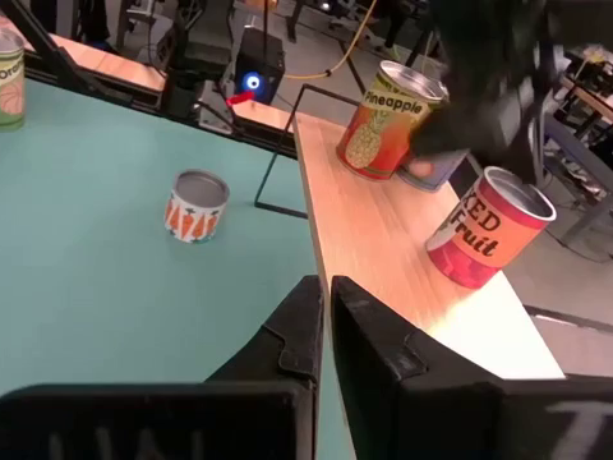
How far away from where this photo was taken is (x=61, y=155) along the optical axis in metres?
0.485

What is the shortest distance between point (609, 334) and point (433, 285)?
254.5cm

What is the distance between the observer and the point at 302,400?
0.041 meters

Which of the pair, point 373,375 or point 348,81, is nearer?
point 373,375

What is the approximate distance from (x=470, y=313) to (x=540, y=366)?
63 millimetres

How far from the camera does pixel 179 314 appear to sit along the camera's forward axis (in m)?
0.396

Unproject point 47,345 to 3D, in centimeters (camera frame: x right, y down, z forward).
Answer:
(-20.9, 9.3, 32.7)

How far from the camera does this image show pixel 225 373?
2.39 inches

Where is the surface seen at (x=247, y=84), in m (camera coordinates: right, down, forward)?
(-0.295, -0.718, 2.037)

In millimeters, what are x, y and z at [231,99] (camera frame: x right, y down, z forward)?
(-131, -230, 722)

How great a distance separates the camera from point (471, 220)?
0.333 m

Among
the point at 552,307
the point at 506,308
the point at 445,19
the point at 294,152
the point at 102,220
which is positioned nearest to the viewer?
the point at 445,19

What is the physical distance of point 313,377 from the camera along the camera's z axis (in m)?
0.062

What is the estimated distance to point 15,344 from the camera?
1.041 ft

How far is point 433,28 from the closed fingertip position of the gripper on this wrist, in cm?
22.5

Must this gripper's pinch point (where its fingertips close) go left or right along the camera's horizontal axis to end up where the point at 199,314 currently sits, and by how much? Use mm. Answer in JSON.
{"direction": "left", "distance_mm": 113}

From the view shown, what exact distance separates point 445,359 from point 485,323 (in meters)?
0.299

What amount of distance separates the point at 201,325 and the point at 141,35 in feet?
7.383

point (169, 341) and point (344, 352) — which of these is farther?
point (169, 341)

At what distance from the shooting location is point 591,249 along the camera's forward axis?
3032 mm

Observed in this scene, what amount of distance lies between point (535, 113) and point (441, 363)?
259 millimetres

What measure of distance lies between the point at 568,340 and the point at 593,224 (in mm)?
1152

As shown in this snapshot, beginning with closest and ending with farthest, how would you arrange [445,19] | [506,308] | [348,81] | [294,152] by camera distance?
[445,19], [506,308], [294,152], [348,81]

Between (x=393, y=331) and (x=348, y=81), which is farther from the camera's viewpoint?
(x=348, y=81)

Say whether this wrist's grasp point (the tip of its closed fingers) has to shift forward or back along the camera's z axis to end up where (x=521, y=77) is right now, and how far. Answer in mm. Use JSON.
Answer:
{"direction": "forward", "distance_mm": 144}

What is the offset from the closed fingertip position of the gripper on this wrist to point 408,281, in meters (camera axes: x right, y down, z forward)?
(0.073, 0.024, 0.224)

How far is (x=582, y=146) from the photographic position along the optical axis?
2937 mm
